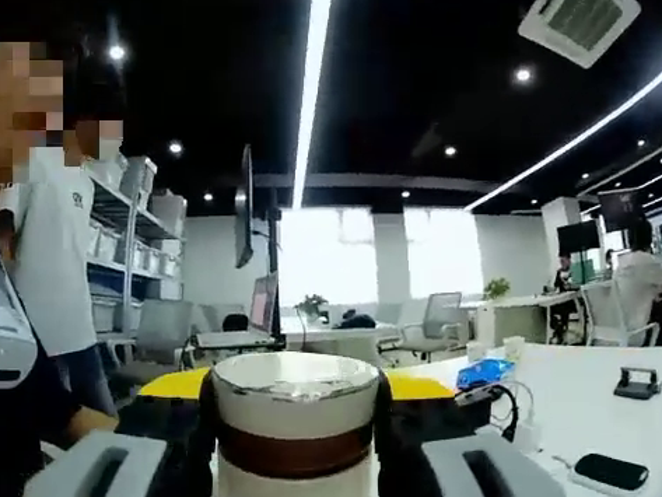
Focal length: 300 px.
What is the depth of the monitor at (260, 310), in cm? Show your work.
Actual size: about 20.5 cm
Edge pixels: (258, 329), (266, 277)
Size in pixels = sqrt((266 - 258)^2 + (329 - 277)^2) = 53 px
Distance = focal length * actual size / size in pixels = 300 * 20.5 / 53 = 116.0 cm
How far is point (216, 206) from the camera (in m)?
4.85
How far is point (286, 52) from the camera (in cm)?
212.8
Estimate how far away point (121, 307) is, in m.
1.97
